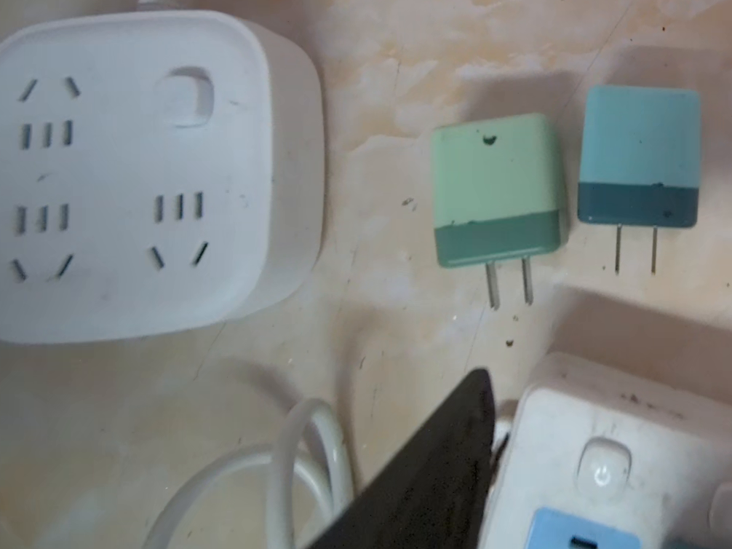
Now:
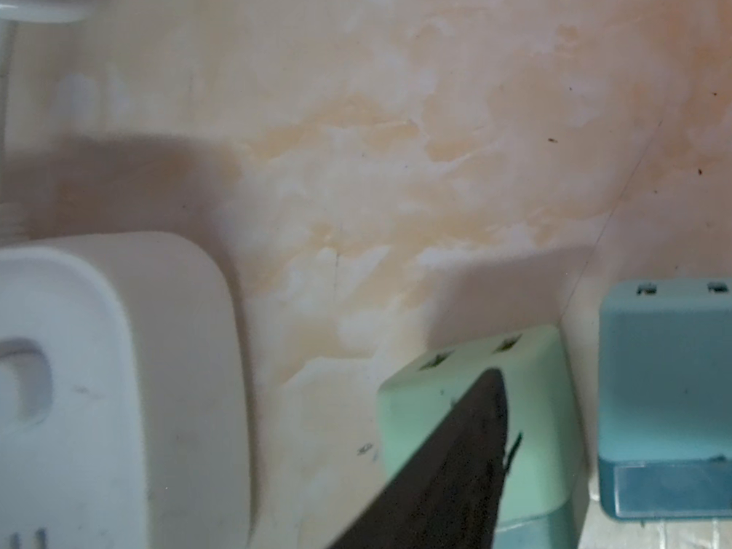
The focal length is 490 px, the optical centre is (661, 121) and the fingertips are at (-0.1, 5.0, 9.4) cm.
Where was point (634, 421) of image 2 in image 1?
[604, 157]
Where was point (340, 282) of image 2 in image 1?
[398, 83]
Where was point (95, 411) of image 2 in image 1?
[242, 117]
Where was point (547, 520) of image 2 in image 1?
[543, 217]
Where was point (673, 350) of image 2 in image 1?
[635, 114]
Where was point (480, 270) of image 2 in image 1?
[502, 83]
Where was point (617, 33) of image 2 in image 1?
out of view
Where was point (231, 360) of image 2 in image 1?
[318, 126]
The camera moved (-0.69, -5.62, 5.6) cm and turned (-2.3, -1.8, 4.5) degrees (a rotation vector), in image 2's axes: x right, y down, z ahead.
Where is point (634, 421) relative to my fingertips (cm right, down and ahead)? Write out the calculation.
Same point in image 1: (604, 157)
Lens distortion: small
Without the rotation = (604, 157) rotated by (2.3, 1.8, -4.5) degrees = (622, 141)
Parallax in y = 141 - 421 = -280 px
Pixels from centre = 141 - 121 = 20 px
Depth = (focal length × move down - pixels from centre × move ahead) / parallax = (490 × (-5.62) - 20 × 5.6) / (-280) = (-2753.8 - 112) / (-280) = -2865.8 / (-280) = 10.2 cm
Right of the camera ≈ -0.6 cm
Down from the camera ≈ 5.9 cm
From the fingertips = (right, down, depth) - fingertips = (-0.6, 5.9, 10.2) - (-0.1, 5.0, 9.4) = (-0.5, 0.9, 0.8) cm
Between the fingers? maybe
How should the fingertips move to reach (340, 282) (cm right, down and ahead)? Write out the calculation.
Same point in image 1: (398, 83)
Lens distortion: small
Without the rotation = (398, 83) rotated by (2.3, 1.8, -4.5) degrees = (414, 84)
Parallax in y = 84 - 282 = -198 px
Pixels from centre = 84 - 121 = -37 px
Depth = (focal length × move down - pixels from centre × move ahead) / parallax = (490 × (-5.62) - (-37) × 5.6) / (-198) = (-2753.8 - (-207.2)) / (-198) = -2546.6 / (-198) = 12.9 cm
Right of the camera ≈ -8.6 cm
Down from the camera ≈ 4.0 cm
From the fingertips = (right, down, depth) - fingertips = (-8.6, 4.0, 12.9) - (-0.1, 5.0, 9.4) = (-8.5, -1.0, 3.5) cm
Between the fingers? no
